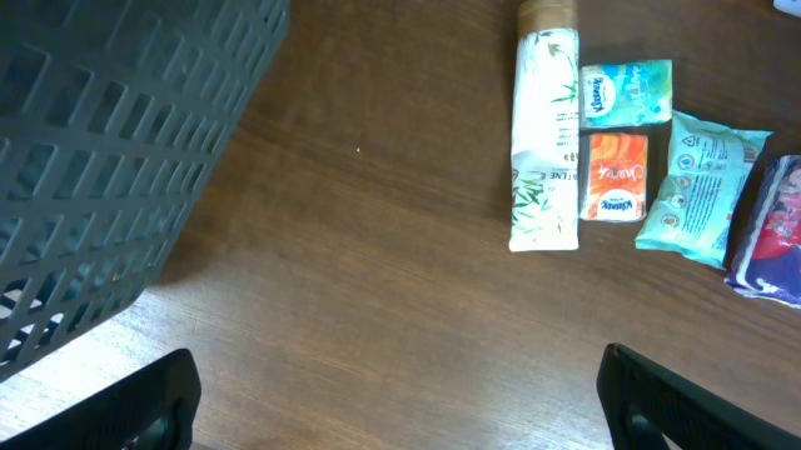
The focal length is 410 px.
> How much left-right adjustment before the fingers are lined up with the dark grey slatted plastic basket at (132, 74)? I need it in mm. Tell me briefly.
Close to 133 millimetres to the left.
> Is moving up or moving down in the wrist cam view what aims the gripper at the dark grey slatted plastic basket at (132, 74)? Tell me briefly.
Up, in its own frame.
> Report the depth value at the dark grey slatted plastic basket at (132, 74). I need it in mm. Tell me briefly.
About 198 millimetres.
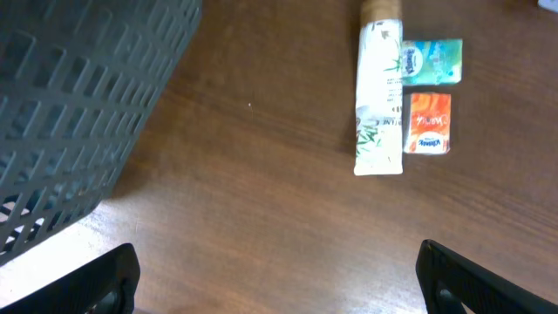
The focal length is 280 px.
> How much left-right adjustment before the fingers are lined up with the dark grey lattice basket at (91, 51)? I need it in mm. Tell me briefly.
Close to 133 millimetres to the left.
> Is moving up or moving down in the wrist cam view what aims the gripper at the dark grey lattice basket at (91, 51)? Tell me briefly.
Up, in its own frame.
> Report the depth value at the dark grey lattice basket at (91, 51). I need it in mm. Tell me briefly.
About 199 millimetres.
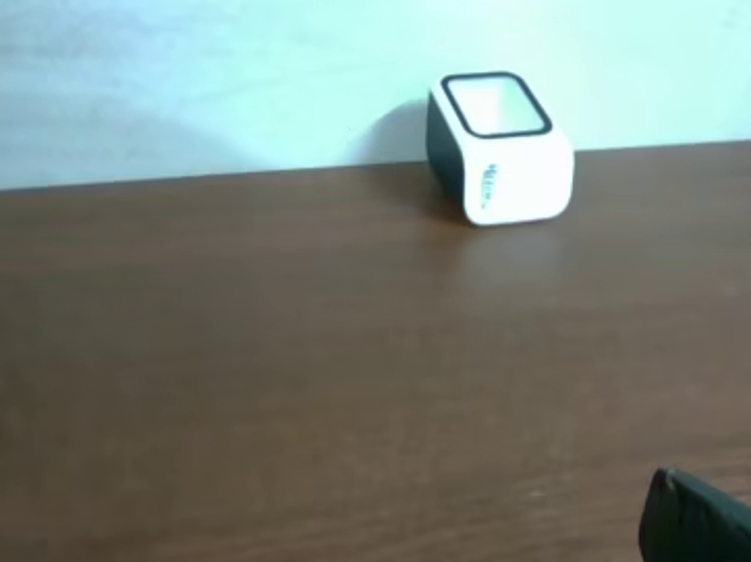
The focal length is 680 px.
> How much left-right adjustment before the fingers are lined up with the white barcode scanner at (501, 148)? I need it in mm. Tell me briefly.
Close to 137 millimetres to the right.
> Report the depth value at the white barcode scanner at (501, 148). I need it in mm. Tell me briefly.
About 499 millimetres.
